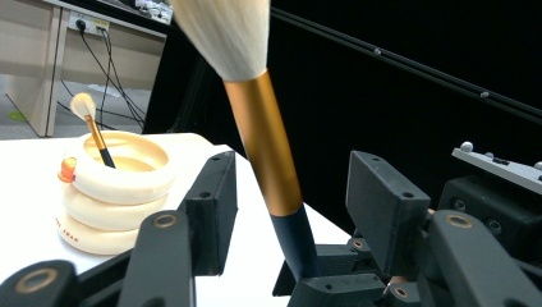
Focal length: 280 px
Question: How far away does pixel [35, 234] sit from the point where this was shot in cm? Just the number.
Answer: 26.3

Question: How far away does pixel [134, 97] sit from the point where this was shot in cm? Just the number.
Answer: 194.5

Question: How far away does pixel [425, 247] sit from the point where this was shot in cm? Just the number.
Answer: 6.8

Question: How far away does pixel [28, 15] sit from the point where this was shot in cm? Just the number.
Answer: 116.8

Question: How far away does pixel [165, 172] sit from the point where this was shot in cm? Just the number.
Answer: 26.7

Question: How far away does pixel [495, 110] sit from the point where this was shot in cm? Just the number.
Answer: 84.0

